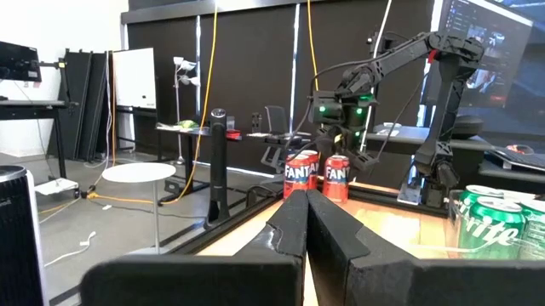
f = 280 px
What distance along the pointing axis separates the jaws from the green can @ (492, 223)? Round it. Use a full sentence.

Measured along the approach axis, the fingertips are short of the green can @ (492, 223) by 24 centimeters.

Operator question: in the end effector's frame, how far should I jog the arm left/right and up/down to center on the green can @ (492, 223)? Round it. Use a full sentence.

To center the green can @ (492, 223) on the tool axis, the gripper moves 30 centimeters right and 17 centimeters down.

